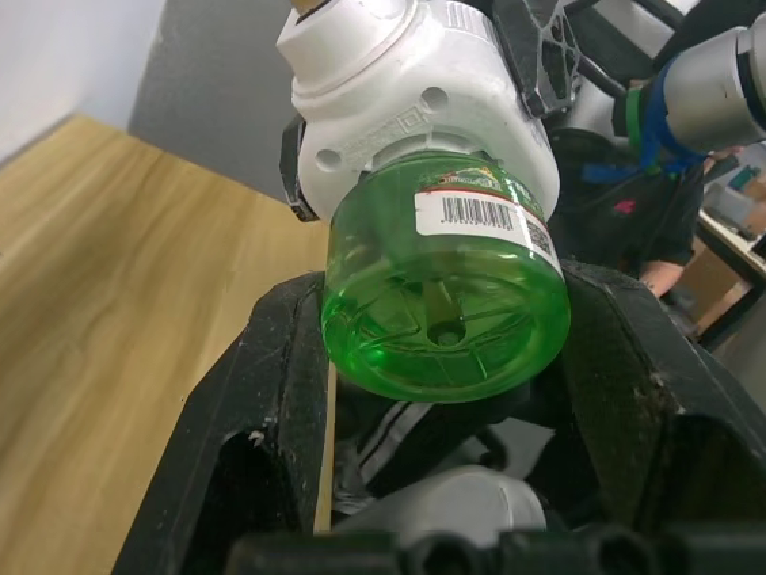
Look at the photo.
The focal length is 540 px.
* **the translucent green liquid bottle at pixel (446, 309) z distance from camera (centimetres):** 9.1
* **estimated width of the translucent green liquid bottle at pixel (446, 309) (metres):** 0.039
